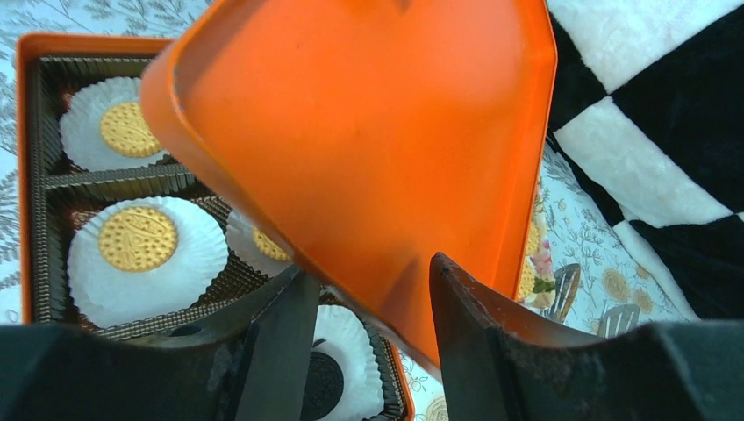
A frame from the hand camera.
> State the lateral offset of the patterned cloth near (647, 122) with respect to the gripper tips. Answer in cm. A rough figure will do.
Close to 25 centimeters to the right.
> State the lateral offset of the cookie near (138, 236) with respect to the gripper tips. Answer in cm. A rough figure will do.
Close to 17 centimeters to the left.
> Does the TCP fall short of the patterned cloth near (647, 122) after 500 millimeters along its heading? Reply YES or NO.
NO.
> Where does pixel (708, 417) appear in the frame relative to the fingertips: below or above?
Pixel (708, 417) appears below the fingertips in the frame.
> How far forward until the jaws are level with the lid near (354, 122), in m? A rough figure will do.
0.04 meters along the approach axis.
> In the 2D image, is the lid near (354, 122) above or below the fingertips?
In the 2D image, the lid near (354, 122) is above the fingertips.
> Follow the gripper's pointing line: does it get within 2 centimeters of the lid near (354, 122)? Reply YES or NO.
NO.
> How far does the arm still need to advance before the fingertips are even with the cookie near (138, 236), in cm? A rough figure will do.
8 centimeters in the pointing direction.
